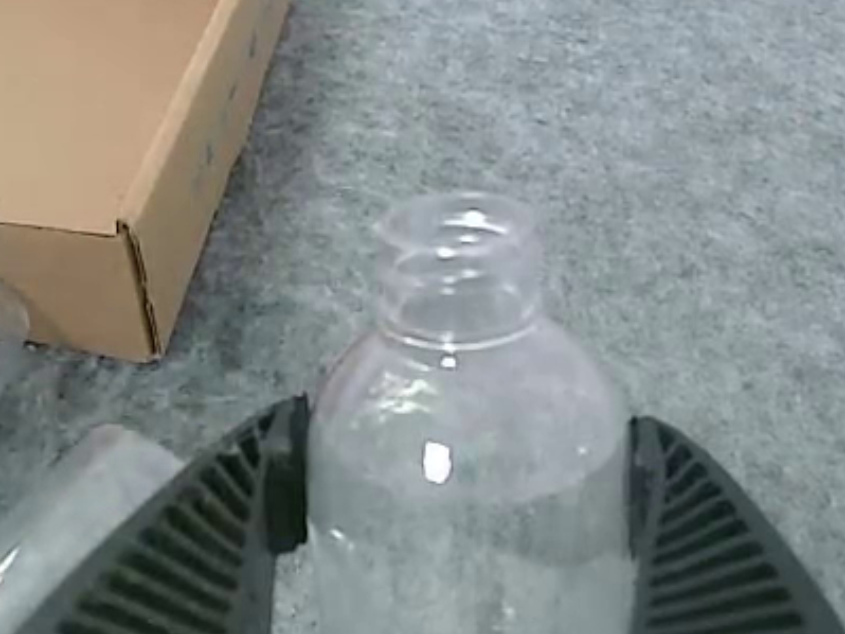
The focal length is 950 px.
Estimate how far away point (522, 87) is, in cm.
32.7
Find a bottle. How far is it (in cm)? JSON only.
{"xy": [471, 433], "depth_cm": 12.6}
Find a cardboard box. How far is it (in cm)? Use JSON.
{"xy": [28, 9], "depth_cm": 31.7}
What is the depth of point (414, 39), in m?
0.34
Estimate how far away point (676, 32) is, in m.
0.36
